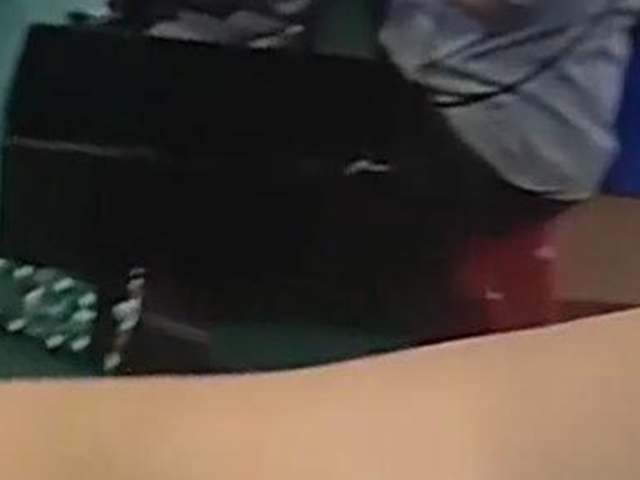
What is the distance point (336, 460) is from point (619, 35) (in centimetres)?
110.4

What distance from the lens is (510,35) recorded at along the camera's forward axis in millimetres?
1201

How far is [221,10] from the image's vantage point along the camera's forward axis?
0.939 meters

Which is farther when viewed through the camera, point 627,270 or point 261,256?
point 627,270

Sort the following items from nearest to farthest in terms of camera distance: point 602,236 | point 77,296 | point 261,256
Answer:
point 77,296
point 261,256
point 602,236

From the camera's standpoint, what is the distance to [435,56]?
1.278 m

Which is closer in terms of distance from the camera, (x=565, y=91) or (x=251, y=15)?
(x=251, y=15)

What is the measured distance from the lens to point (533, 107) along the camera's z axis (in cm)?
123.2

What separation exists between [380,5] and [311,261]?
291 millimetres

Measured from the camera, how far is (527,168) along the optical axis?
1.329 meters

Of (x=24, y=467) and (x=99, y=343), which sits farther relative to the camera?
(x=99, y=343)

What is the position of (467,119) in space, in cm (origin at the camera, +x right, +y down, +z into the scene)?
(15.0, -12.4, 125.5)

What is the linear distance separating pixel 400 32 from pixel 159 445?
110.8cm

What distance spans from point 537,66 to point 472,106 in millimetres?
74

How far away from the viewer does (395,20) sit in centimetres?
131.6

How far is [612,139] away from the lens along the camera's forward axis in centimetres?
129.7

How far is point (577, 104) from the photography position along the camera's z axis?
1235 mm

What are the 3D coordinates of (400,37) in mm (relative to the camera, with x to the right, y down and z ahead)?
(87, -221, 1330)

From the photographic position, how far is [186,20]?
0.905 meters

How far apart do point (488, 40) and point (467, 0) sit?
0.175 ft

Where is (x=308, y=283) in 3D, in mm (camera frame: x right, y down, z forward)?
(-12, 43, 1202)

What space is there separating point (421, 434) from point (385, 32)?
1117mm

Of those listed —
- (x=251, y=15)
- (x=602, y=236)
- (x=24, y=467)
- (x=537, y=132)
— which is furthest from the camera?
(x=602, y=236)
